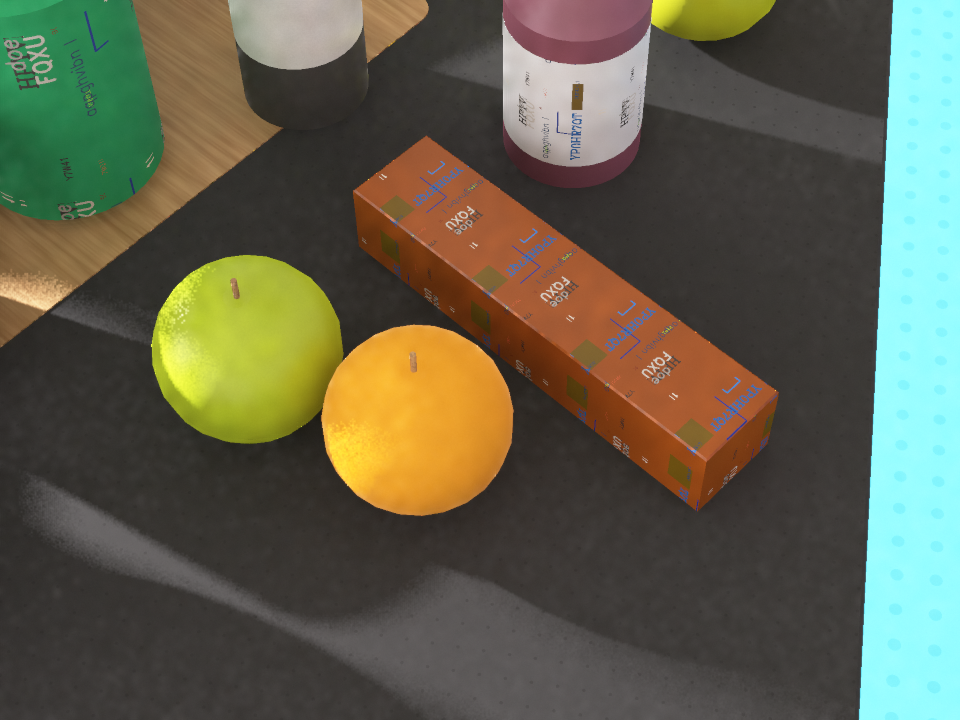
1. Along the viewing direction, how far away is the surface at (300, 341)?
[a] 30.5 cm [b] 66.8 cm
b
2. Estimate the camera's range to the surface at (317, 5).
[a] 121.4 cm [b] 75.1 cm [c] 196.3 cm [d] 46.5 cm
b
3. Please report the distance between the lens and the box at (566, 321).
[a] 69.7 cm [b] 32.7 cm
a
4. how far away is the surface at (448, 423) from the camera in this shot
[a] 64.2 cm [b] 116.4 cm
a
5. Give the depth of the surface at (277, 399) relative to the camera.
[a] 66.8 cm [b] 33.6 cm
a
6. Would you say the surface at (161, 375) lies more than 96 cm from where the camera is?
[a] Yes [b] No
b
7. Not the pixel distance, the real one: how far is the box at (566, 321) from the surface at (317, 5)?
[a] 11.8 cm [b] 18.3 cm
b
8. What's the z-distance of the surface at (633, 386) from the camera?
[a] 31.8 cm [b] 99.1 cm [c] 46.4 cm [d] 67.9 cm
d
